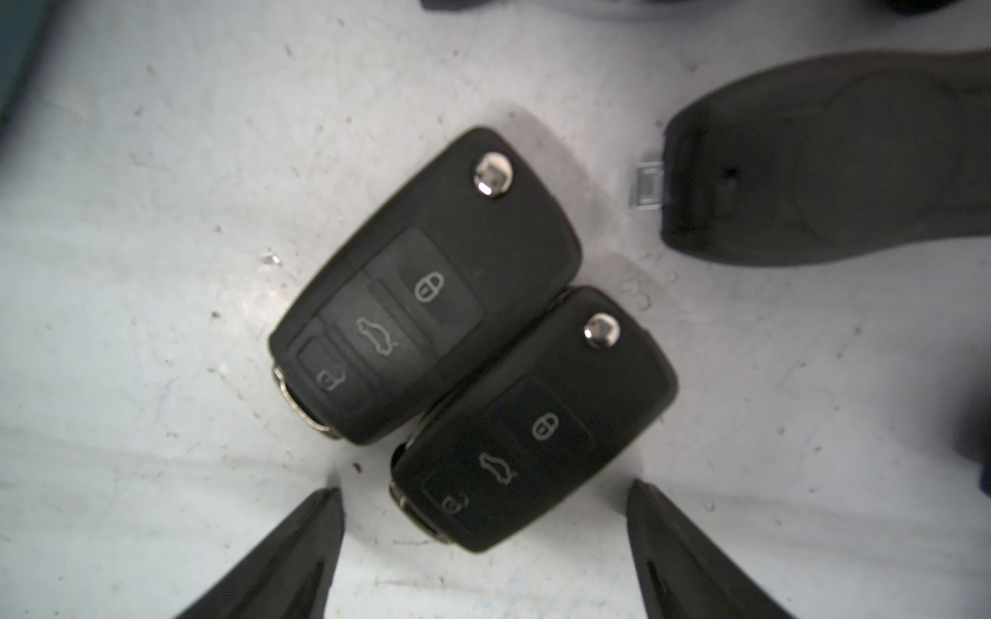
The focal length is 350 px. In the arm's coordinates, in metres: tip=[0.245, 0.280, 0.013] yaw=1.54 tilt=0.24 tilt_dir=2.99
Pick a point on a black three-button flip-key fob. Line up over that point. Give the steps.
Black three-button flip-key fob: at (530, 423)
Spot straight below the gripper: (484, 507)
Error right in the image ~ 0.009 m
Error up in the image ~ 0.033 m
Image right, in the arm's axes = (cos(yaw), sin(yaw)) = (cos(1.54), sin(1.54)) = (0.031, 1.000)
Image up, in the arm's axes = (-sin(yaw), cos(yaw)) = (-1.000, 0.031)
Move = error right * image right + error up * image up = 0.009 * (0.031, 1.000) + 0.033 * (-1.000, 0.031) = (-0.033, 0.010) m
Target = tip + move = (0.245, 0.280) + (-0.033, 0.010) = (0.212, 0.290) m
Length of the move = sqrt((-0.033)**2 + 0.010**2) = 0.034 m
Lined up before the move (within 0.02 m)? 0.034 >= 0.02, so no
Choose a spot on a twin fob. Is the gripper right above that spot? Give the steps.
Twin fob: at (423, 288)
Spot straight below the gripper: (484, 507)
Error right in the image ~ -0.012 m
Error up in the image ~ 0.060 m
Image right, in the arm's axes = (cos(yaw), sin(yaw)) = (cos(1.54), sin(1.54)) = (0.031, 1.000)
Image up, in the arm's axes = (-sin(yaw), cos(yaw)) = (-1.000, 0.031)
Move = error right * image right + error up * image up = -0.012 * (0.031, 1.000) + 0.060 * (-1.000, 0.031) = (-0.060, -0.010) m
Target = tip + move = (0.245, 0.280) + (-0.060, -0.010) = (0.185, 0.270) m
Length of the move = sqrt((-0.060)**2 + (-0.010)**2) = 0.061 m
Lined up (within 0.02 m)? 0.061 >= 0.02, so no
